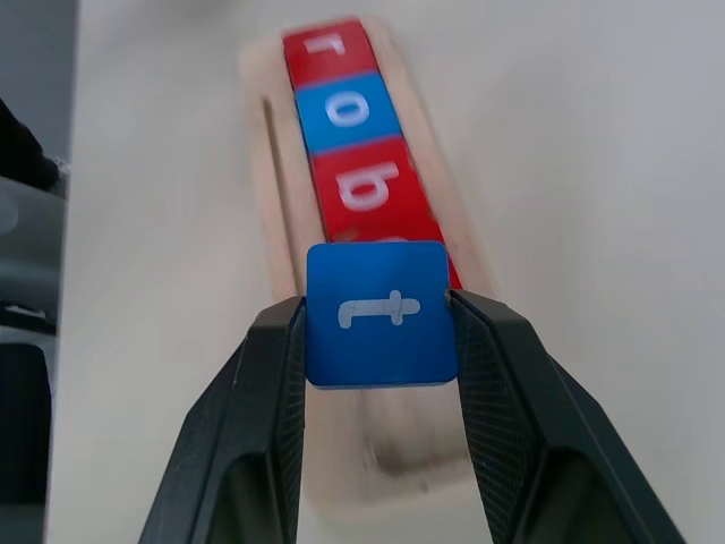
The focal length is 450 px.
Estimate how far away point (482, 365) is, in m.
0.076
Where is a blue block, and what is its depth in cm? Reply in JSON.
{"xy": [378, 316], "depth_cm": 9.6}
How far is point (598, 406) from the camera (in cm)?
6.4
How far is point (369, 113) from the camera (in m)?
0.147
